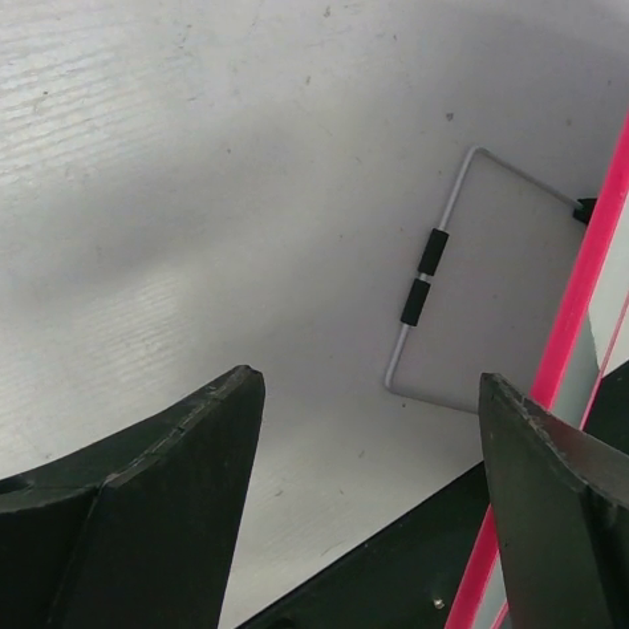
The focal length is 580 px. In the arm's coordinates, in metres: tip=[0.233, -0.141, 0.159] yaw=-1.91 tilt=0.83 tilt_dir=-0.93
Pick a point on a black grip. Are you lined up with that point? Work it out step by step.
Black grip: pixel (419, 291)
Going straight down, the gripper lands at: (217, 290)
Offset right in the image ~ 0.116 m
Offset up in the image ~ -0.010 m
Image right, in the arm's axes = (cos(yaw), sin(yaw)) = (cos(-1.91), sin(-1.91)) = (-0.333, -0.943)
Image up, in the arm's axes = (-sin(yaw), cos(yaw)) = (0.943, -0.333)
Move = offset right * image right + offset up * image up = 0.116 * (-0.333, -0.943) + (-0.010) * (0.943, -0.333) = (-0.048, -0.106) m
New position = tip + move = (0.233, -0.141) + (-0.048, -0.106) = (0.185, -0.247) m
Length of the move = sqrt((-0.048)**2 + (-0.106)**2) = 0.116 m
Lined up (within 0.02 m)? 0.116 >= 0.02, so no
